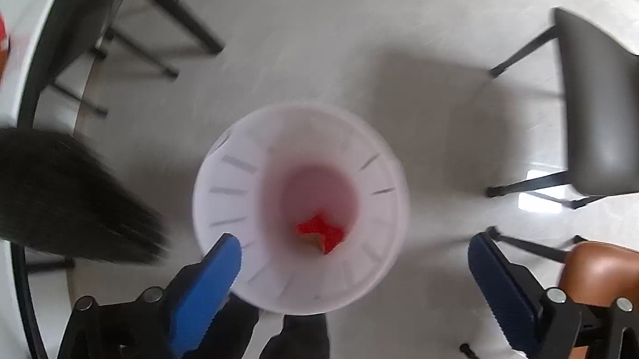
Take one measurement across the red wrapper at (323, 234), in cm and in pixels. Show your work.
True span ≈ 6.8 cm
Edge pixels: (306, 221), (337, 245)
Apparent span = sqrt((337 - 306)^2 + (245 - 221)^2) = 39 px
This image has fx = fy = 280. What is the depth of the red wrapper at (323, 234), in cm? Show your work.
Depth = focal length * true span / apparent span = 280 * 6.8 / 39 = 48.8 cm
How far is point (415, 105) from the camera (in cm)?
87.2
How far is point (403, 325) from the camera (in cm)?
78.3
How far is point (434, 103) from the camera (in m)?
0.874
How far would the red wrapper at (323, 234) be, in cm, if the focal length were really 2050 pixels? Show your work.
Depth = focal length * true span / apparent span = 2050 * 6.8 / 39 = 357.4 cm
